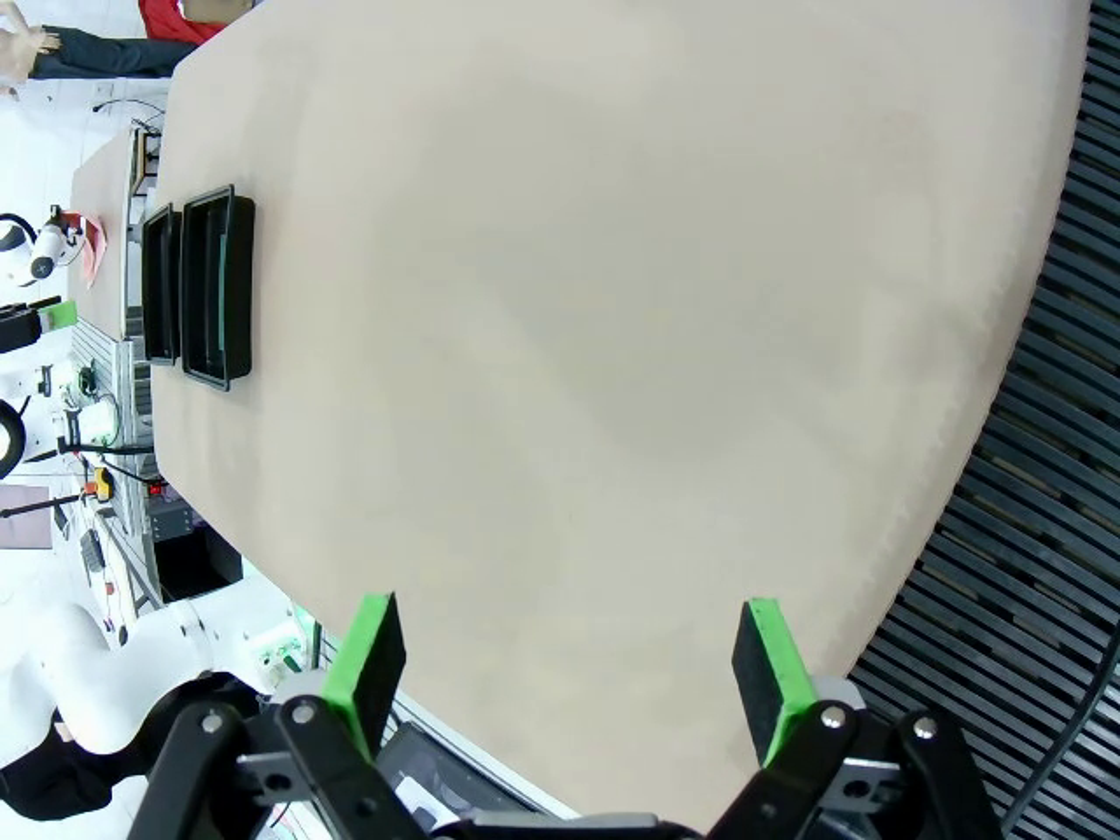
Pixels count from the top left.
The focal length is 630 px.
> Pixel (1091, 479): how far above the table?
roughly 2.1 cm
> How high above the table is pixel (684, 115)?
roughly 0.0 cm
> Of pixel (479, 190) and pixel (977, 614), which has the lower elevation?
pixel (479, 190)
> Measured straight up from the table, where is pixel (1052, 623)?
roughly 2.0 cm
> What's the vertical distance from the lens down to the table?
roughly 25.4 cm
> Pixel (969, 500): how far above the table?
roughly 1.7 cm
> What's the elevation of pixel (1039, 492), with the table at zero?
roughly 2.0 cm
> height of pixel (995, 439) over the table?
roughly 1.8 cm
